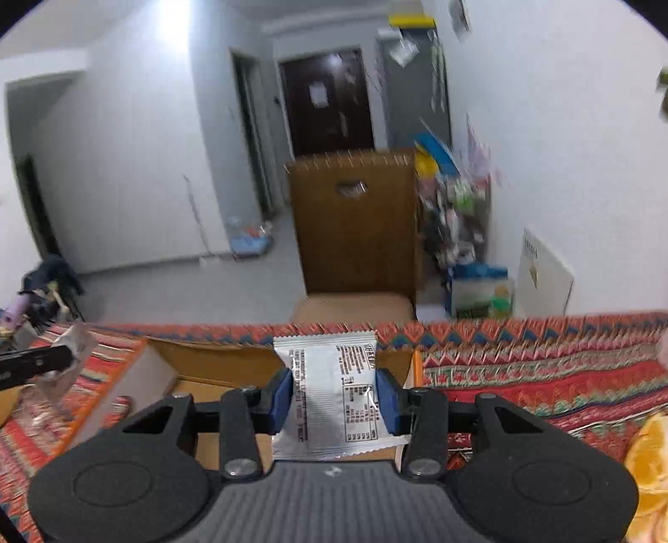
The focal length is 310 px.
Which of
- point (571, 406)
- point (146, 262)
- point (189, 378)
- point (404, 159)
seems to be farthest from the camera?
point (146, 262)

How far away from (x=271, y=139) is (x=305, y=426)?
4054mm

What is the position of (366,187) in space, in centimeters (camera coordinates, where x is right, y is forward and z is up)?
(9.6, 91.1, 25.2)

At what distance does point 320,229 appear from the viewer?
0.965 m

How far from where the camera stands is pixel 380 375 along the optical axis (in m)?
0.125

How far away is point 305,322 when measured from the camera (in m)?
0.909

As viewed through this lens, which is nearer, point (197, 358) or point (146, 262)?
point (197, 358)

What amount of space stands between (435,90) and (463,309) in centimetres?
192.3

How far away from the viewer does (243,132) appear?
9.711ft

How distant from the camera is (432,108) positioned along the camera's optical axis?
7.529 ft

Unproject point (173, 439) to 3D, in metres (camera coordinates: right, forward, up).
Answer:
(-0.038, 0.059, -0.038)

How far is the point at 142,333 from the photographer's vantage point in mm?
481

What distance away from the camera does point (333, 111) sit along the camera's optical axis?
3.976 m

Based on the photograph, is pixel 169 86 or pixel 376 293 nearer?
pixel 376 293

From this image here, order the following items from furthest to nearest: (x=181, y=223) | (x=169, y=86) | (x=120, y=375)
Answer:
(x=181, y=223) → (x=169, y=86) → (x=120, y=375)

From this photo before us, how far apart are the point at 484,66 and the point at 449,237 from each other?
40.72 inches

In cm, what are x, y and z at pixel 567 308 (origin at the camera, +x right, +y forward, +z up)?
(73.1, 77.5, -9.6)

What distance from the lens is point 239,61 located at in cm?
280.0

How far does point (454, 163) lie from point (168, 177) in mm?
2316

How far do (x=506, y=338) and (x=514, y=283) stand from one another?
3.476 ft

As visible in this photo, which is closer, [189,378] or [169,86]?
[189,378]

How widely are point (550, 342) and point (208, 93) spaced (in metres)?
2.883

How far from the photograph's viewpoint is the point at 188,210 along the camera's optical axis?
8.370 feet
